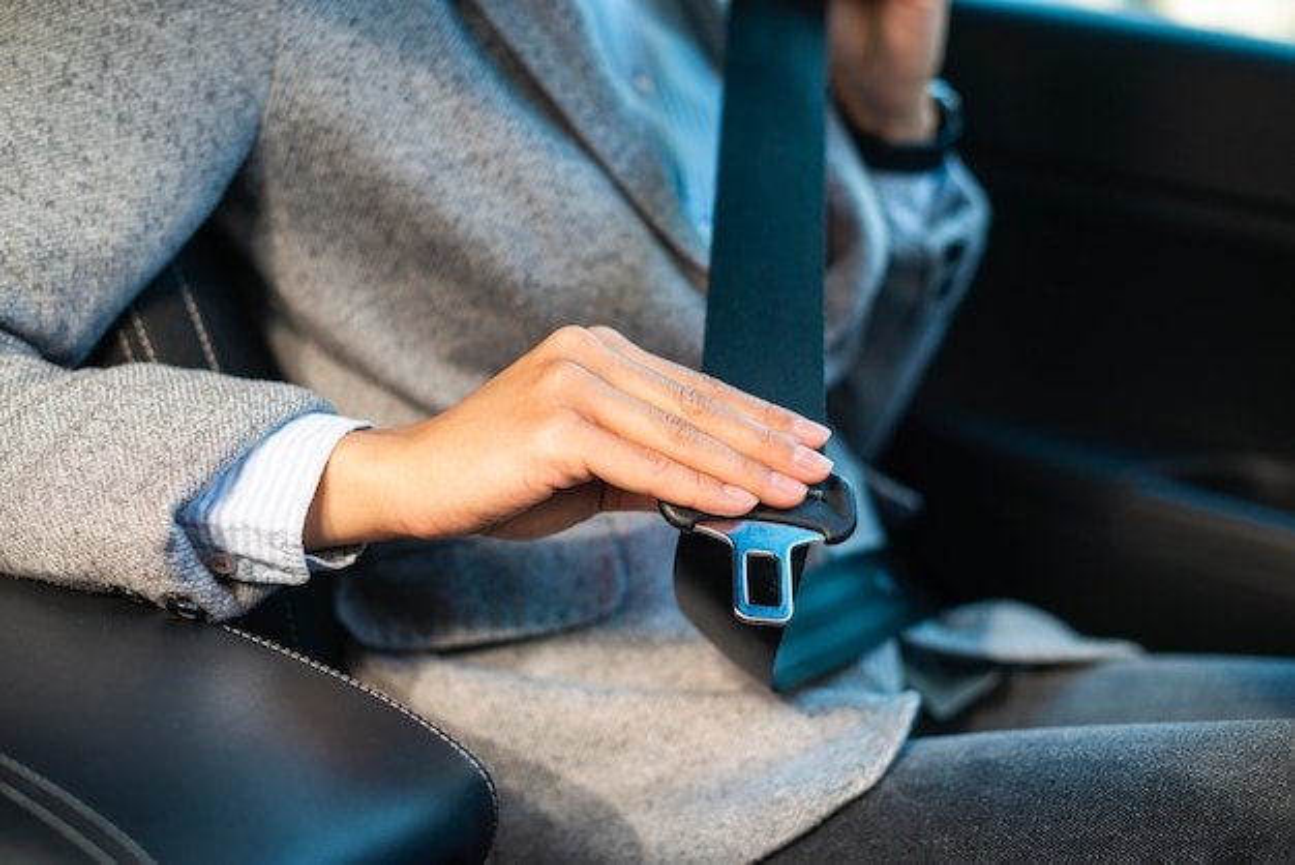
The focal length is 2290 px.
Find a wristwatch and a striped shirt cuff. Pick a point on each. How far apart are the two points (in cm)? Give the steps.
Wristwatch: pixel (917, 150), depth ≈ 107.8 cm
Striped shirt cuff: pixel (269, 505), depth ≈ 73.0 cm
Offset in the image plane ≈ 29.2 cm
Depth offset = 107.8 - 73.0 = 34.8 cm
Straight-line distance = √(offset in the image plane² + depth offset²) = √(29.2² + 34.8²) = 45.4 cm
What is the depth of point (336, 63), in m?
0.806
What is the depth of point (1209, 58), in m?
1.166
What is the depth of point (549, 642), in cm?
87.5
